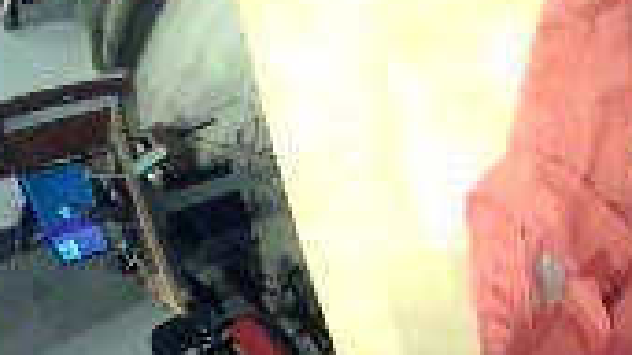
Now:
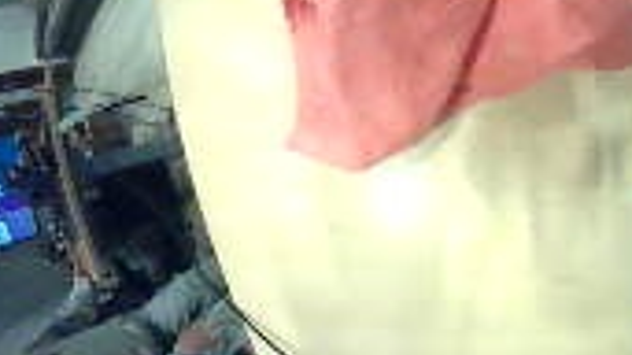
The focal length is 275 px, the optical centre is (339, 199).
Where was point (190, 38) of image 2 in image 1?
[316, 152]
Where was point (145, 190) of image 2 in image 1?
[218, 212]
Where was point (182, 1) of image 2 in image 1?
[300, 101]
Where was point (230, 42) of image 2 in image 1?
[379, 180]
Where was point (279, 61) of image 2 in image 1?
[445, 224]
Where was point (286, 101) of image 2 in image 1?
[449, 265]
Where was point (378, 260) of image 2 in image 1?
out of view
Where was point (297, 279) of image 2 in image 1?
out of view
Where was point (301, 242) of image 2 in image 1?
out of view
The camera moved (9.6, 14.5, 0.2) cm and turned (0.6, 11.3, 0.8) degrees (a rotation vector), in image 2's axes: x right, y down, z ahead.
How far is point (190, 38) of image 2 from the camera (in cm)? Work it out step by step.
Same point in image 1: (316, 152)
Lens distortion: too large to triangulate
Depth: about 27.2 cm
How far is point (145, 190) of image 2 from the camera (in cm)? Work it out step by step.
Same point in image 1: (218, 212)
Lens distortion: too large to triangulate
Depth: about 170.1 cm
